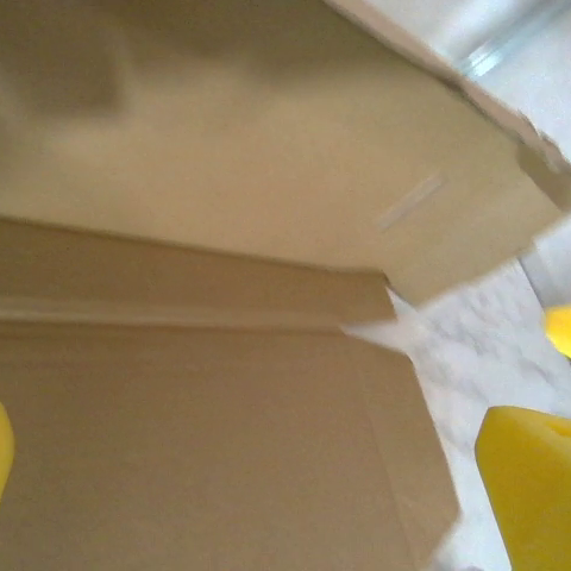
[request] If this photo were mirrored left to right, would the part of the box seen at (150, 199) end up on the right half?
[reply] yes
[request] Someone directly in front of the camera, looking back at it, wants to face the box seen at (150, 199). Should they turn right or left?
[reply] right
